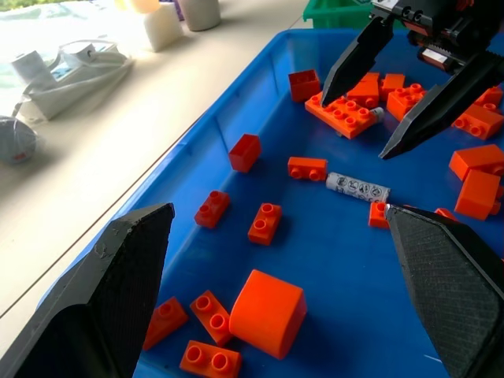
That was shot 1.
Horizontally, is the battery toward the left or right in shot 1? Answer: right
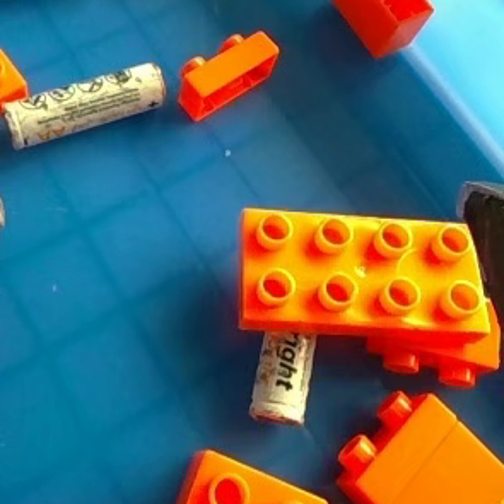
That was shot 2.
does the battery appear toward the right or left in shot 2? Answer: left
